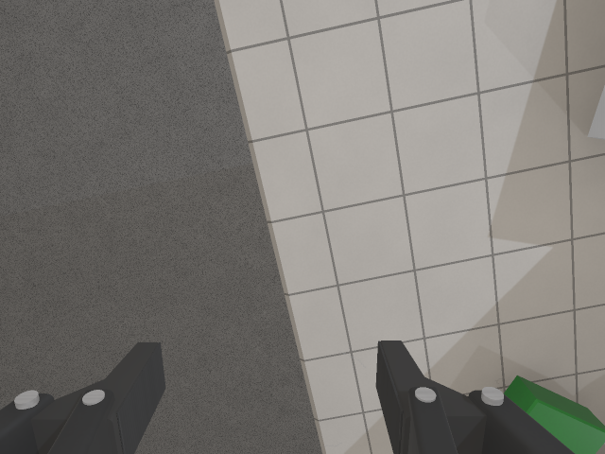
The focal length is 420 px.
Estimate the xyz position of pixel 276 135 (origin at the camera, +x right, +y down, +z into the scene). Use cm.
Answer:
(-1.0, -3.4, 15.6)

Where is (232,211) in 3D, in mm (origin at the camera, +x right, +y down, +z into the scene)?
(-173, -38, 1018)

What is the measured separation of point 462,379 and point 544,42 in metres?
0.140

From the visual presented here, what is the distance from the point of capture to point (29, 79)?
3.053 feet

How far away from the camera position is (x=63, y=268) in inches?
41.49

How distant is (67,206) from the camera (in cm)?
101.0

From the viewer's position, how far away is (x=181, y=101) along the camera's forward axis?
3.106ft

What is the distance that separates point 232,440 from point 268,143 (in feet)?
4.092

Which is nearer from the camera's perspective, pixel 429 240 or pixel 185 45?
pixel 429 240

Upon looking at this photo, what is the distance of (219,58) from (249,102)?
2.800 feet

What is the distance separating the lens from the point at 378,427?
0.630 feet

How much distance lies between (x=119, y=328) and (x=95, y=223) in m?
0.290

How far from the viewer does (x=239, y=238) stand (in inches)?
40.84

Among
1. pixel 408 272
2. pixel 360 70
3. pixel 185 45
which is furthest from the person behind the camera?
pixel 185 45

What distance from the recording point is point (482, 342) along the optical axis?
0.181 metres

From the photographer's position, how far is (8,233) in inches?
40.44

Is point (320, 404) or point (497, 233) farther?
point (320, 404)
